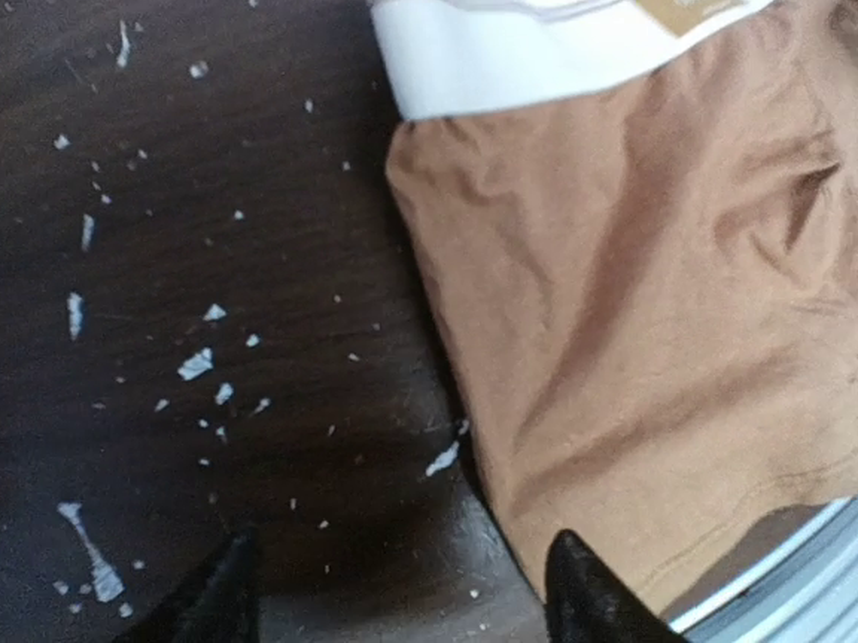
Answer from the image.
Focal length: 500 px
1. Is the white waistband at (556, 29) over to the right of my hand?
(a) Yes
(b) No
a
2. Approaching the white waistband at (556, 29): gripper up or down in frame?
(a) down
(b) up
b
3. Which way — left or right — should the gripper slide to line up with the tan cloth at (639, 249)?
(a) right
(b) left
a
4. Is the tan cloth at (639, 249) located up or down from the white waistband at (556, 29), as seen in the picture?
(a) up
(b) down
b
